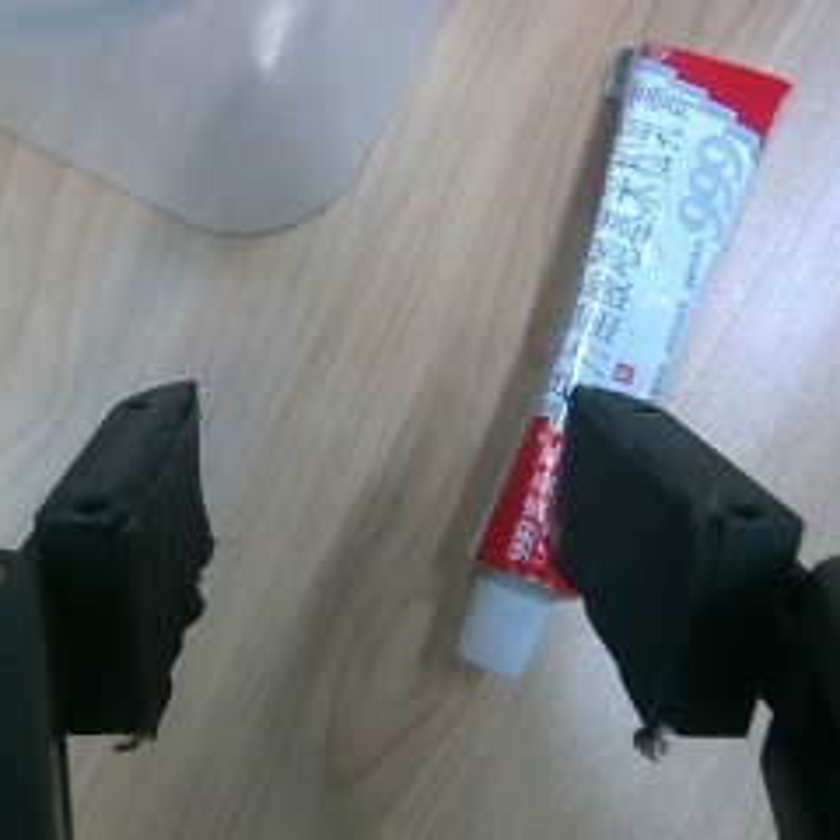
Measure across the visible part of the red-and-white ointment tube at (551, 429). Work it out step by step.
True span ≈ 12.6 cm
Opposite edges: (459, 646), (710, 57)
Span in the image = √((710 − 459)² + (646 − 57)²) = 640 px
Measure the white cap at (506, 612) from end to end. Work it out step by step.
True span ≈ 1.7 cm
Opposite edges: (485, 666), (519, 581)
Span in the image = √((519 − 485)² + (666 − 581)²) = 92 px
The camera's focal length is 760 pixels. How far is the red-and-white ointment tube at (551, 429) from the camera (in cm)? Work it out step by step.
Depth = focal length × true span ÷ span in the image = 760 × 12.6 ÷ 640 = 15.0 cm
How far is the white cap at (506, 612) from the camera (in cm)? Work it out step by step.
Depth = focal length × true span ÷ span in the image = 760 × 1.7 ÷ 92 = 14.0 cm
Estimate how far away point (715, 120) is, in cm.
14.7
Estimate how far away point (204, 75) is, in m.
0.17
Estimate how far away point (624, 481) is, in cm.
8.6
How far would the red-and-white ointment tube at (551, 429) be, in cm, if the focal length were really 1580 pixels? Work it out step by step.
Depth = focal length × true span ÷ span in the image = 1580 × 12.6 ÷ 640 = 31.1 cm
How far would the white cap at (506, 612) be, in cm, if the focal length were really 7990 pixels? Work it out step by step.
Depth = focal length × true span ÷ span in the image = 7990 × 1.7 ÷ 92 = 147.6 cm
